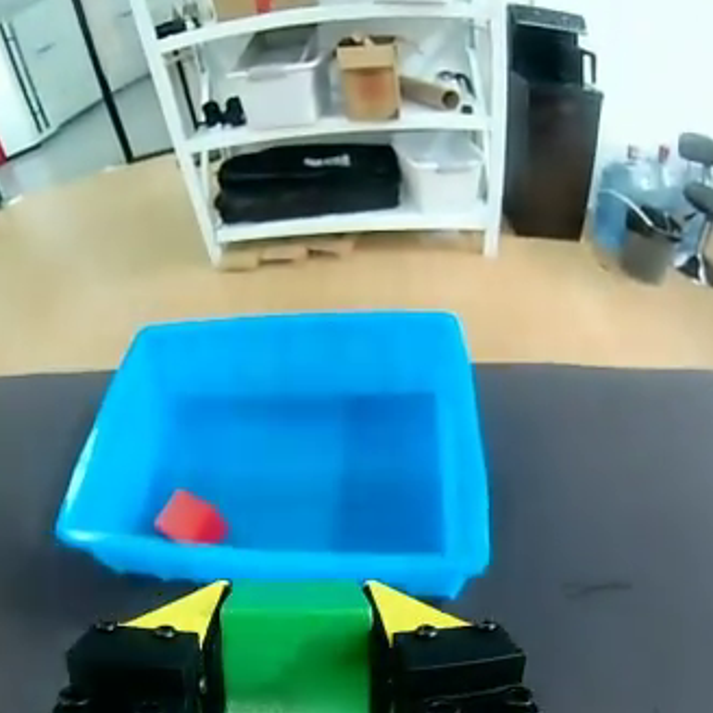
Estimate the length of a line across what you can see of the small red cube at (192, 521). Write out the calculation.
Real size: about 4.1 cm
Edge pixels: (164, 507), (224, 537)
Size in the image = sqrt((224 - 164)^2 + (537 - 507)^2) = 67 px
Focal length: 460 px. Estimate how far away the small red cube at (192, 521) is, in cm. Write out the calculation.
Depth = focal length * real size / size in the image = 460 * 4.1 / 67 = 28.1 cm
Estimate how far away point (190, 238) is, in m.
1.993
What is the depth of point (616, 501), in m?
0.258
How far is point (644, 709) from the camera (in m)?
0.174
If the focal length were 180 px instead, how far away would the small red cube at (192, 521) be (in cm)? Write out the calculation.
Depth = focal length * real size / size in the image = 180 * 4.1 / 67 = 11.0 cm
